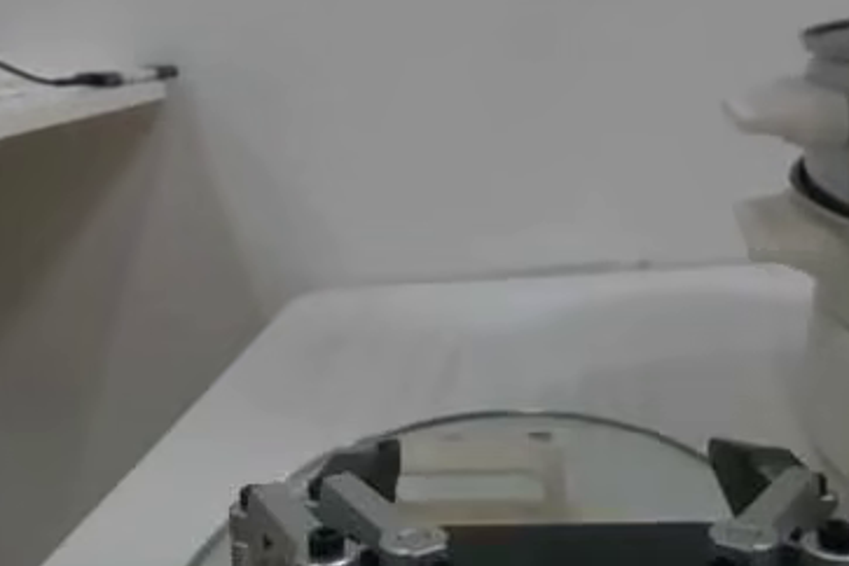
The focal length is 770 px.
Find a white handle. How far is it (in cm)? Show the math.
Location: (787, 111)
Edge pixels: (726, 112), (847, 112)
Size in pixels = 847 - 726 = 121 px
True size ≈ 5.1 cm
Depth = focal length × true size / size in pixels = 770 × 5.1 / 121 = 32.5 cm
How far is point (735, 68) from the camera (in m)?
0.651
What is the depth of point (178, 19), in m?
0.680
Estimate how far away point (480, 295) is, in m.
0.682
